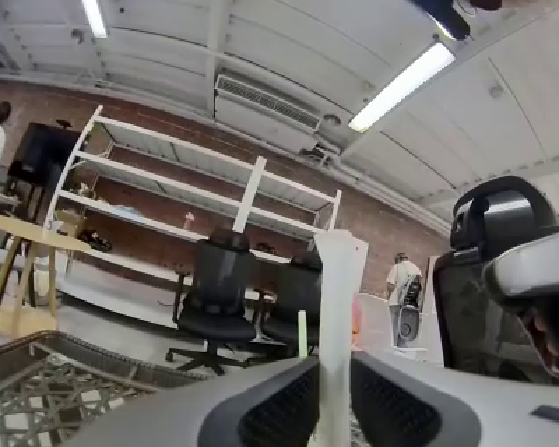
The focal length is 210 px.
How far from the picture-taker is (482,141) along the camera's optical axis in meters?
1.557

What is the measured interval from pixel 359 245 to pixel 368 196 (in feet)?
3.593

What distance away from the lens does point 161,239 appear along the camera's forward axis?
212.9 centimetres

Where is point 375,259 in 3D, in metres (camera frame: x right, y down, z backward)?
(1.359, 0.497, -2.750)

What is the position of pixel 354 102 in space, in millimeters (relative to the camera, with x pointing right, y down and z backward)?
(709, -1263, -1941)

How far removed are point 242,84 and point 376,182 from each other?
1.951 meters

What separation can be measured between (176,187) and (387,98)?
190.0 cm

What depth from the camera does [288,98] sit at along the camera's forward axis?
7.020ft

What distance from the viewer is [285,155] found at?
263.9 centimetres

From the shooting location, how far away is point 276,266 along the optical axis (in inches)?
91.74

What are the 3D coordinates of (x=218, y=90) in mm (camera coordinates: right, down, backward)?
(-637, -1321, -1970)

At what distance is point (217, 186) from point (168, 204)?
565mm

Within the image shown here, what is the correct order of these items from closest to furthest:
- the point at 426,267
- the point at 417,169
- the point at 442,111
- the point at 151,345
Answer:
the point at 151,345, the point at 442,111, the point at 417,169, the point at 426,267

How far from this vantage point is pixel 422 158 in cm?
224.5

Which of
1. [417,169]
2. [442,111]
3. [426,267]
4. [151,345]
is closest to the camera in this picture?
[151,345]

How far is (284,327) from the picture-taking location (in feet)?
4.660

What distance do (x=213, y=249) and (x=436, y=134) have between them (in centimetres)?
246.9

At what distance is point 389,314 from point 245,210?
1.463m

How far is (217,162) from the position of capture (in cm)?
206.7

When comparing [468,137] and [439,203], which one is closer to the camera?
[468,137]

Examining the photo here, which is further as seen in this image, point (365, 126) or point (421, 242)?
point (421, 242)

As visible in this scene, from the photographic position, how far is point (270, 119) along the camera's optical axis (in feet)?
7.179

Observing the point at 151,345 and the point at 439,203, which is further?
the point at 439,203
